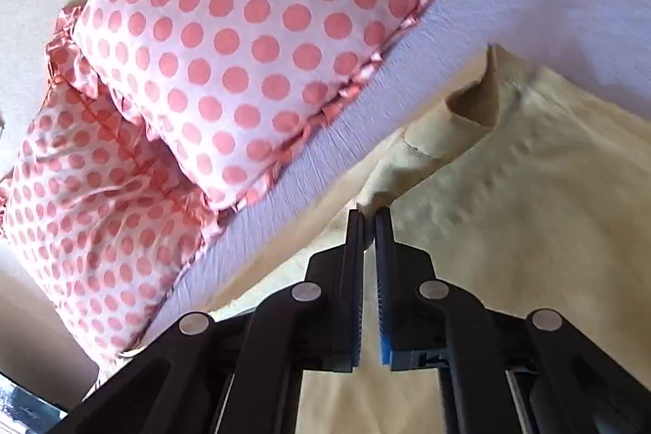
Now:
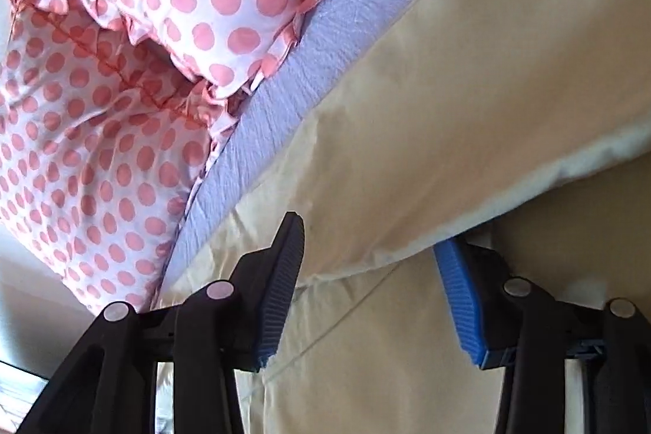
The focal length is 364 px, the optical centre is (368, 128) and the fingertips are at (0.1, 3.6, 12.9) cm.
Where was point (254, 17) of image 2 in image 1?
[244, 160]
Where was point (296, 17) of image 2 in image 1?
[275, 165]
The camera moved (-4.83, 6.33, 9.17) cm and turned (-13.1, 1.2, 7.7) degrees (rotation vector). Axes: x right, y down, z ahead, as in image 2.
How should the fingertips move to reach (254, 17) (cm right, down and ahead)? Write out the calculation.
In image 1: (244, 160)
Lens distortion: too large to triangulate
Depth by eye ≈ 30.0 cm
Right of the camera ≈ -10.1 cm
Down from the camera ≈ -9.8 cm
From the fingertips = (right, down, depth) - fingertips = (-10.1, -9.8, 30.0) - (0.1, 3.6, 12.9) = (-10.2, -13.4, 17.1) cm
Between the fingers? no
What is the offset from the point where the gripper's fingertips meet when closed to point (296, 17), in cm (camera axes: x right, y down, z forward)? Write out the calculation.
In image 1: (275, 165)
Lens distortion: too large to triangulate
Depth by eye ≈ 30.8 cm
Right of the camera ≈ -6.5 cm
Down from the camera ≈ -9.8 cm
From the fingertips = (right, down, depth) - fingertips = (-6.5, -9.8, 30.8) - (0.1, 3.6, 12.9) = (-6.6, -13.4, 17.9) cm
Between the fingers? no
